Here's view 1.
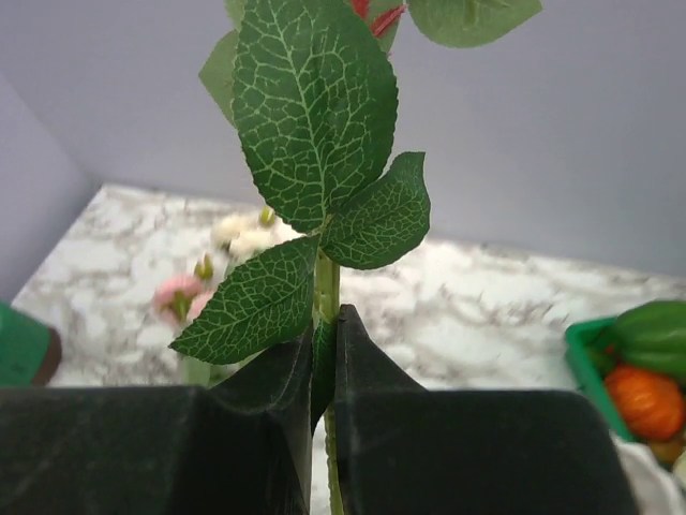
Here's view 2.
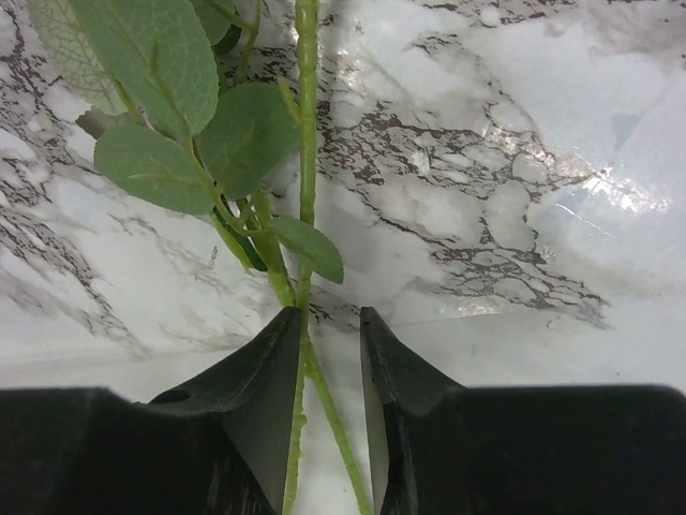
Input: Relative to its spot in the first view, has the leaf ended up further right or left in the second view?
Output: Left
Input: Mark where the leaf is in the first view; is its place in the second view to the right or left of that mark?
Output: Left
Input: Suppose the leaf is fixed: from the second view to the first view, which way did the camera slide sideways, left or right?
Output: Left
